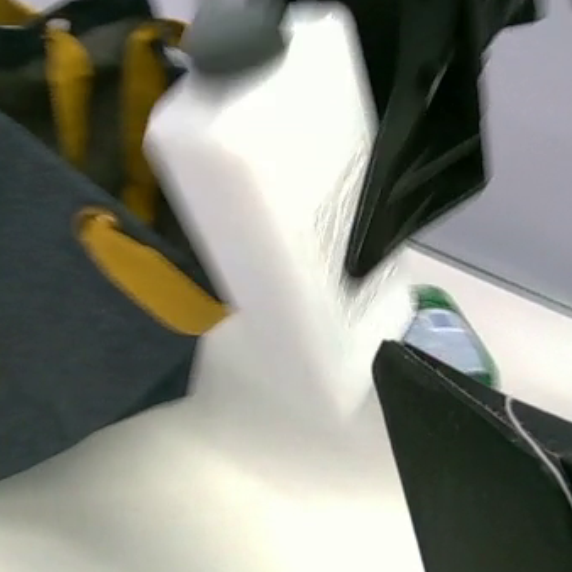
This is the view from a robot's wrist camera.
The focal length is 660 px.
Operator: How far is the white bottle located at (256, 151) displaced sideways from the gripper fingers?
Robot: About 0.021m to the right, I think.
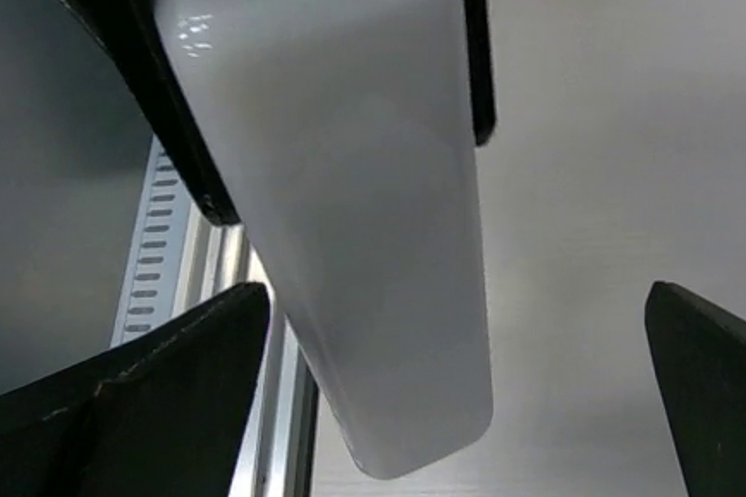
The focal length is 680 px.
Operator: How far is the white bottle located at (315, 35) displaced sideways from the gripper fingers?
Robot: About 0.020m to the left, I think.
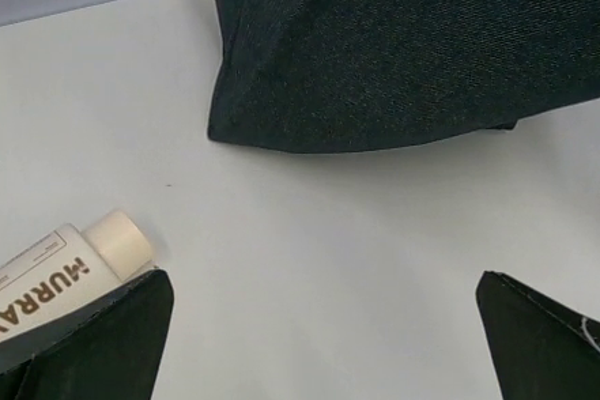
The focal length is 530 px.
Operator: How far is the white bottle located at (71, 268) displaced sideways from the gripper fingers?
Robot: About 0.176m to the left, I think.
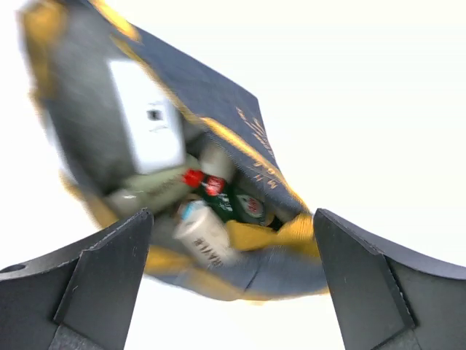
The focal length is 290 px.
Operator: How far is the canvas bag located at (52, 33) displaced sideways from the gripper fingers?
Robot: About 0.198m to the left, I think.
